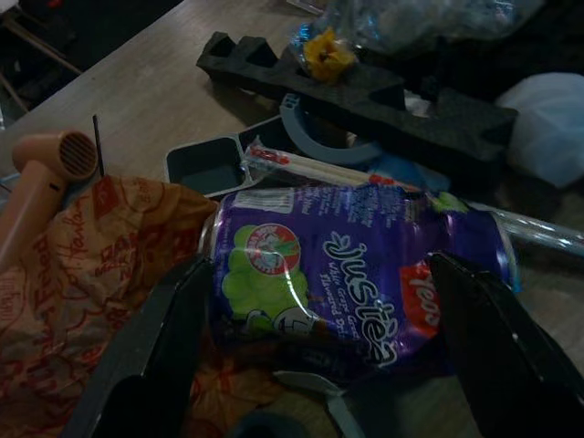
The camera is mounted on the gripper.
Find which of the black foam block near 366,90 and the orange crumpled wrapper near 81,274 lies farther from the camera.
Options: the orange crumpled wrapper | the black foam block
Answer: the black foam block
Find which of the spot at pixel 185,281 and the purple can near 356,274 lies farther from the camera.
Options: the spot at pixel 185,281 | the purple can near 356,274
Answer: the purple can near 356,274
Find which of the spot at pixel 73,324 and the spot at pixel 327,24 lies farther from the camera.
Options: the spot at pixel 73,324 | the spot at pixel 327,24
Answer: the spot at pixel 327,24
